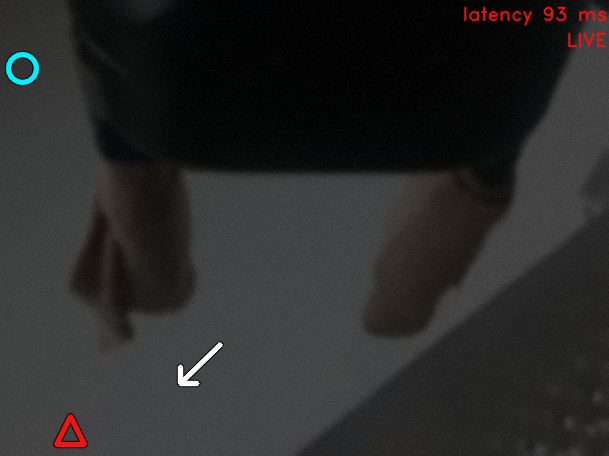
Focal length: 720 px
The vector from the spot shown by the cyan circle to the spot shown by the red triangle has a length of seventy-nine centimetres.
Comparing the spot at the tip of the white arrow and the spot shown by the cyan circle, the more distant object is the spot shown by the cyan circle.
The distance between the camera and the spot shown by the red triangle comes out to one hundred three centimetres.
